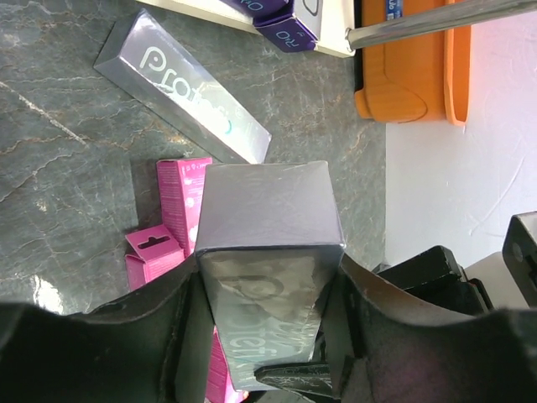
### Tell the distance of the fingers tips to the silver carton at pixel column 140, row 58. Tell me briefly.
Roughly 167 millimeters.

### Is the tabbed pink carton at pixel column 159, row 253 to the gripper's left or to its right? Answer in a sentence.
I'd say left.

